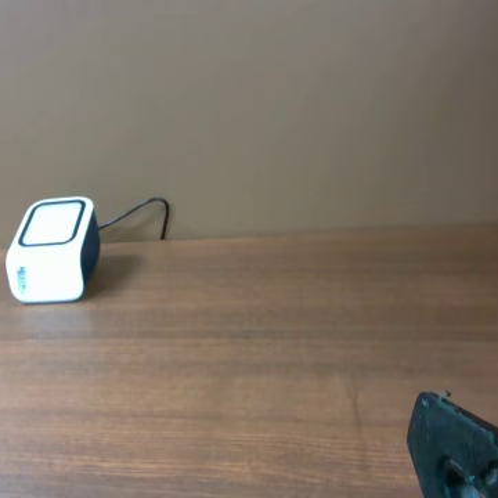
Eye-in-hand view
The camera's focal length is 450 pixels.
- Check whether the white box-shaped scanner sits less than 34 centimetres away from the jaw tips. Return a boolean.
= False
